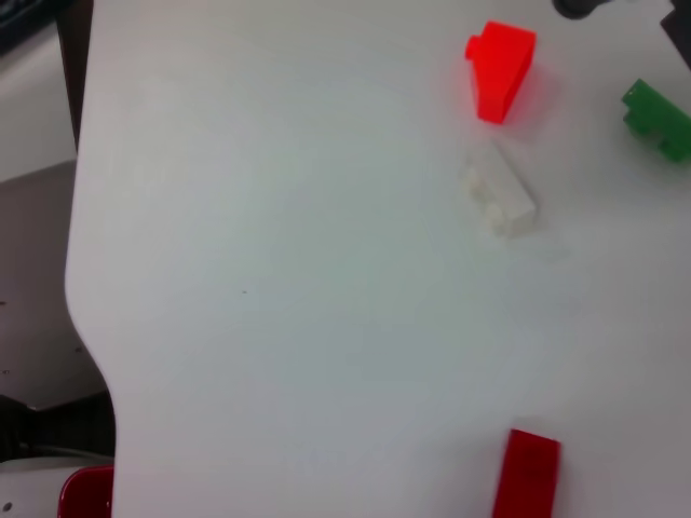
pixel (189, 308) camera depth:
23.4 cm
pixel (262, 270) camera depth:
23.6 cm
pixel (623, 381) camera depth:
20.5 cm
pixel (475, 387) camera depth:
20.9 cm
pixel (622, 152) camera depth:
23.6 cm
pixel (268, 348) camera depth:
22.3 cm
